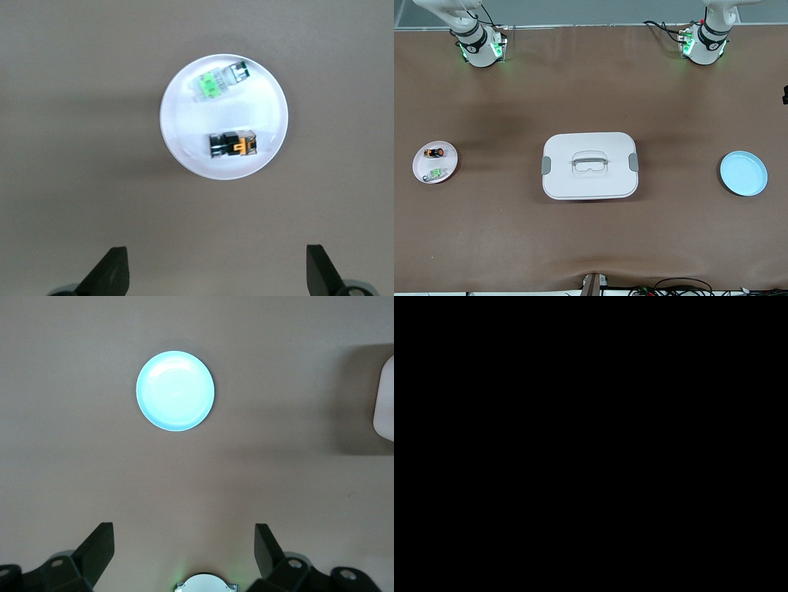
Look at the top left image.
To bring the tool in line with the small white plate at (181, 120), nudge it left.
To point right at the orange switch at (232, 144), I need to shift 0.007 m right and 0.024 m up.
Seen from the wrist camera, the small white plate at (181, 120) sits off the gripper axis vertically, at 0.056 m up.
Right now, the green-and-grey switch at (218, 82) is 0.284 m from the gripper tips.
